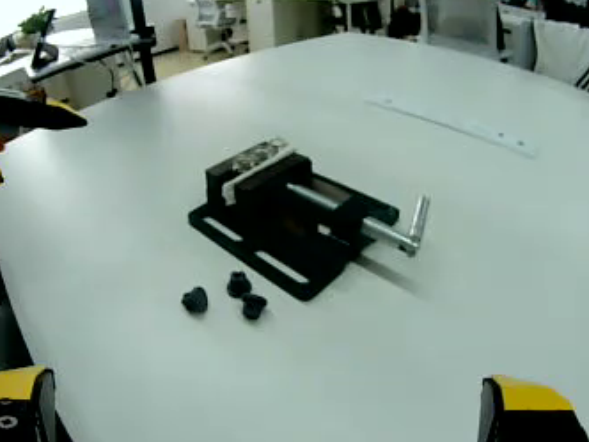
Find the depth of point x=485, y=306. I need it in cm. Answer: Estimated at 25.7 cm.
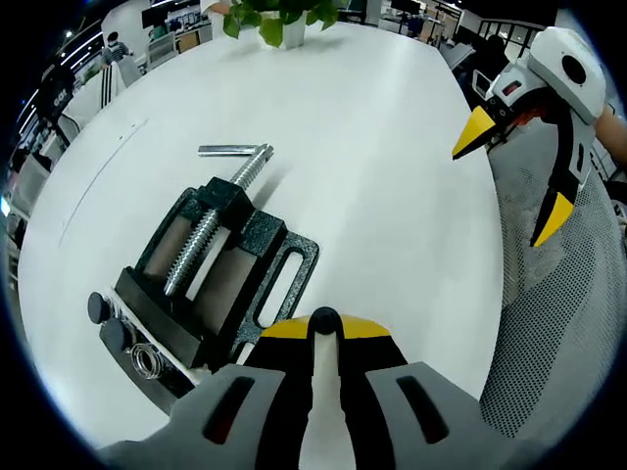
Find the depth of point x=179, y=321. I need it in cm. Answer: Estimated at 8.2 cm.
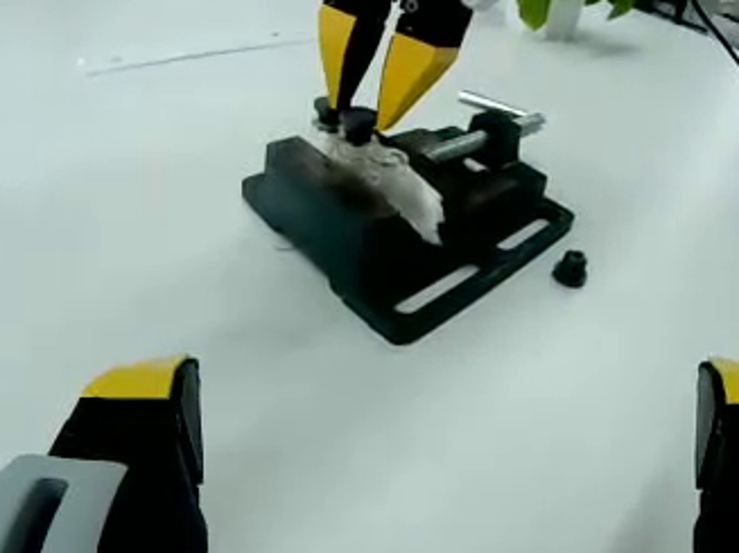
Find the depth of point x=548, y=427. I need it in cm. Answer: Estimated at 17.2 cm.
